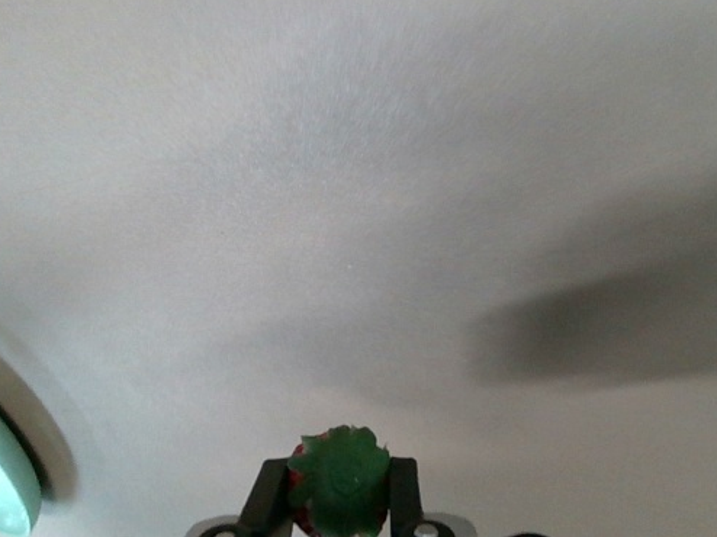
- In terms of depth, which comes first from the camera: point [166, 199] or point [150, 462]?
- The closer one is point [166, 199].
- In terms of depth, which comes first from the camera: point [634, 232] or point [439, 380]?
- The closer one is point [634, 232].
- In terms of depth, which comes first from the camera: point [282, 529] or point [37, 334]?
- The closer one is point [282, 529].
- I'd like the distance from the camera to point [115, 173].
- Roughly 249mm from the viewpoint.
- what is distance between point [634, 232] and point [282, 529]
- 125mm or so.
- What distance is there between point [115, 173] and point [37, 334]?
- Approximately 166mm.
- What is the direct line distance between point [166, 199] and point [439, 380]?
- Somewhere around 136mm.
